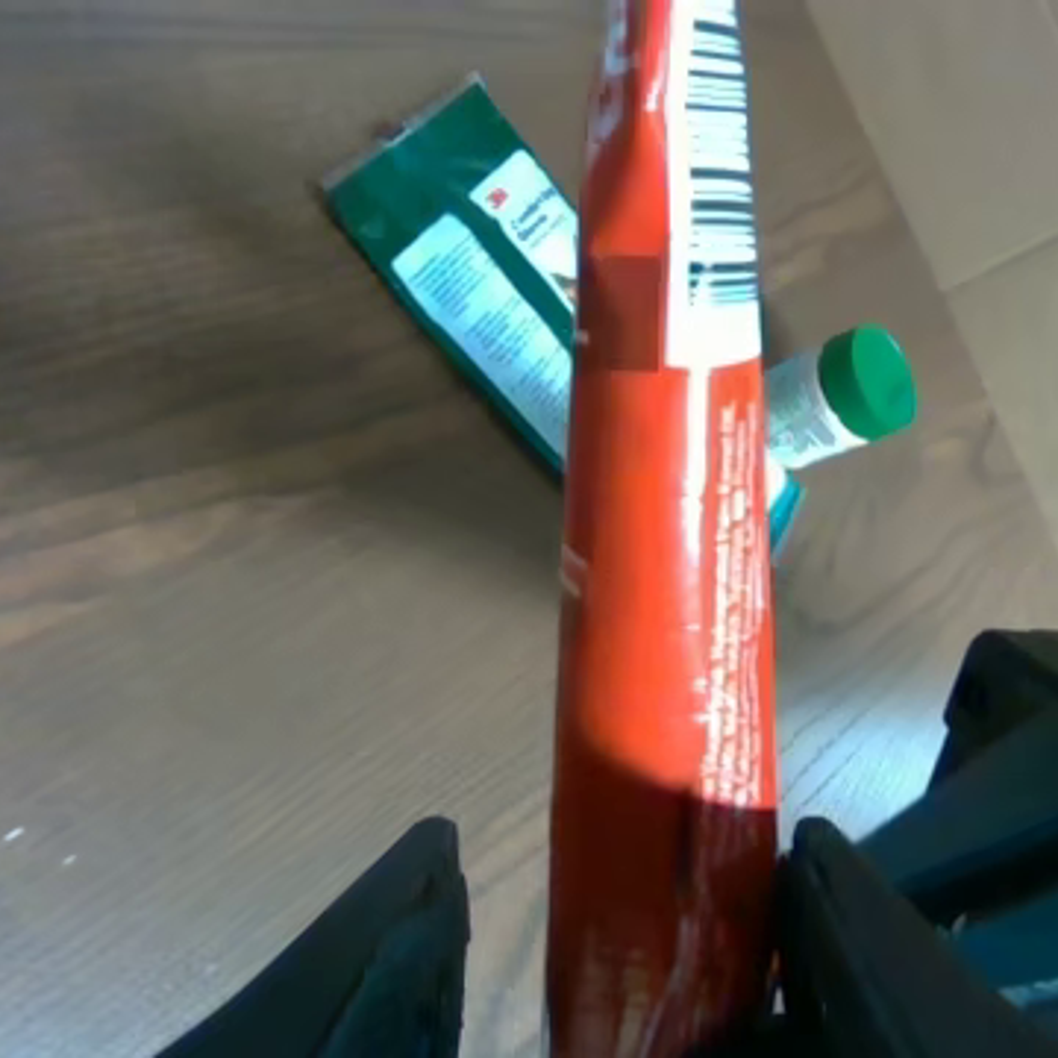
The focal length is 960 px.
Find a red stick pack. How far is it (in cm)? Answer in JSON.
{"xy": [668, 633], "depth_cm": 6.9}
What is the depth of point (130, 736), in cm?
31.6
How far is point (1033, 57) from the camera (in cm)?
72.3
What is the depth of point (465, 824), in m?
0.392
